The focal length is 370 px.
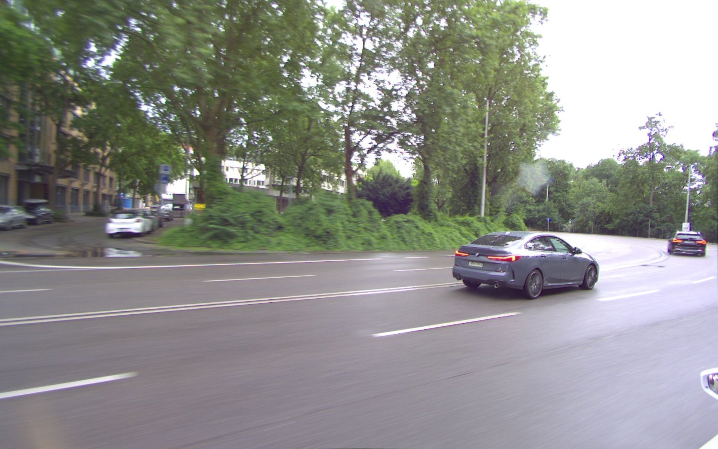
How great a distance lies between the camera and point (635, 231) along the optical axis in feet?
231

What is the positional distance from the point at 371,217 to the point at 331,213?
343cm

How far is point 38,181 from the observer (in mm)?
41966

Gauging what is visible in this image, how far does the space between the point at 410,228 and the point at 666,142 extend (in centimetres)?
7012

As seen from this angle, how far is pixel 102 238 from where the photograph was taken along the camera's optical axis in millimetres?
19170

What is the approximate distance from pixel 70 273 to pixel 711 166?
74.2 m

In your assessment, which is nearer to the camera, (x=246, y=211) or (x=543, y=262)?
(x=543, y=262)

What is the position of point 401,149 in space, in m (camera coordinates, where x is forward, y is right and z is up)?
(31.30, 3.42, 6.30)

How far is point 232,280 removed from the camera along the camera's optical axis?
9011mm

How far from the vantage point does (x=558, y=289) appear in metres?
9.06

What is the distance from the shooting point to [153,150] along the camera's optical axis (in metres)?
52.1

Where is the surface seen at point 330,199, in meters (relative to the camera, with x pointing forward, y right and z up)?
(21.72, -1.88, 1.57)

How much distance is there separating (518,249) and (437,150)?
69.4 feet

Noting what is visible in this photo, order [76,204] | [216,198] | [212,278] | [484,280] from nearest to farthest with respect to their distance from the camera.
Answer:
[484,280] → [212,278] → [216,198] → [76,204]

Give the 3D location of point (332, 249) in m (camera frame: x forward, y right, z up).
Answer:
(19.53, -1.54, -1.12)

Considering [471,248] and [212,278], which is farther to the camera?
[212,278]

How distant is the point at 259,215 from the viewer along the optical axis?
64.2 ft

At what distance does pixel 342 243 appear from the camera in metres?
21.0

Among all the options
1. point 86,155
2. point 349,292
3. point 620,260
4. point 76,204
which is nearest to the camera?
point 349,292

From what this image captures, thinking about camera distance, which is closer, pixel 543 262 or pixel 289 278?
pixel 543 262

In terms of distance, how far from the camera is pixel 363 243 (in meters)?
21.8

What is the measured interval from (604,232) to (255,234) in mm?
70326

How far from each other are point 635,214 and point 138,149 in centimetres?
8513
